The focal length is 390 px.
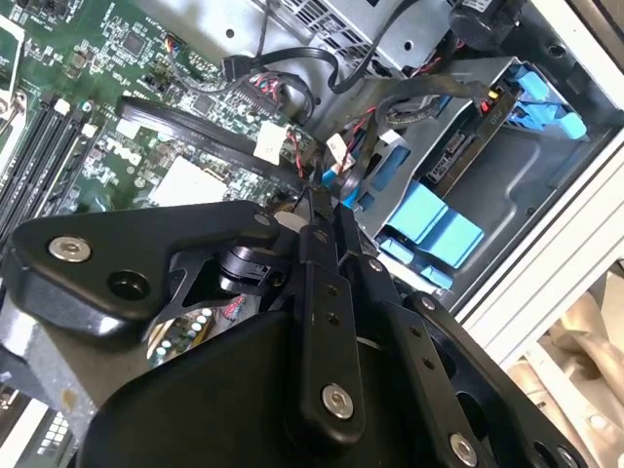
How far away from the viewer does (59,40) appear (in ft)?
0.838

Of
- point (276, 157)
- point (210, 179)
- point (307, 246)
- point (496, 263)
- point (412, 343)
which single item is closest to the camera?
point (412, 343)

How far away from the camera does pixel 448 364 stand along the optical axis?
4.06 inches

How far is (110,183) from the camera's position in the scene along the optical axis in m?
0.295

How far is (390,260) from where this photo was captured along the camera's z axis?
209mm

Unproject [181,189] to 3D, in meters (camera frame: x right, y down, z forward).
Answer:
(-0.100, -0.034, 0.300)

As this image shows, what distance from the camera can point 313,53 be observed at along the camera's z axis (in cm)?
27.6

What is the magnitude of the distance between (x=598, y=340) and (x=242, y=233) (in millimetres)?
800

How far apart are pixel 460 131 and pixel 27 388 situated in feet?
0.645

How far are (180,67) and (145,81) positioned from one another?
0.088ft

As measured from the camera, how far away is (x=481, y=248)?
0.230 meters

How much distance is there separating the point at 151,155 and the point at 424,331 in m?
0.263

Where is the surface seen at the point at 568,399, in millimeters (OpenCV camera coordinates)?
(380, 245, 562)

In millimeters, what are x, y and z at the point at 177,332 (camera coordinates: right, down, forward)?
(-120, 91, 348)

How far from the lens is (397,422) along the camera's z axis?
7.3 centimetres

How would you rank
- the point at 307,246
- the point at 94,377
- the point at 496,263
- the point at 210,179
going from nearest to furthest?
the point at 94,377 < the point at 307,246 < the point at 496,263 < the point at 210,179

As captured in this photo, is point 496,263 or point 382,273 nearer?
point 382,273

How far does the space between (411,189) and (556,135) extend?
0.329 ft

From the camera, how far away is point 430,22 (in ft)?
0.719

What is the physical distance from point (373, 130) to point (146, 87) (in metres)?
0.170

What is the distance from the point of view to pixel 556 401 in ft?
1.856

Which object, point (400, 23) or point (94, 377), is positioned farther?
point (400, 23)
